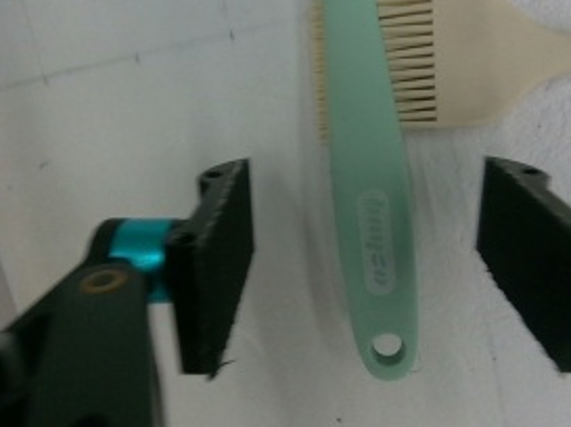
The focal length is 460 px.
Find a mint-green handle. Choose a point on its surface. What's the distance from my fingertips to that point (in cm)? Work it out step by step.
Where the fingertips would meet: pixel (356, 201), depth ≈ 11.2 cm
Mint-green handle: pixel (367, 155), depth ≈ 10.5 cm
Forward = object depth − fingertip depth = 10.5 − 11.2 = -0.7 cm
Right of the fingertips ≈ 0.2 cm
Down from the fingertips ≈ -1.1 cm
Total distance = √(forward² + right² + down²) = √((-0.7)² + 0.2² + (-1.1)²) = 1.3 cm
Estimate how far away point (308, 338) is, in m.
0.118
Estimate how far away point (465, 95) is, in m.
0.104
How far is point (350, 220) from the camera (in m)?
0.107
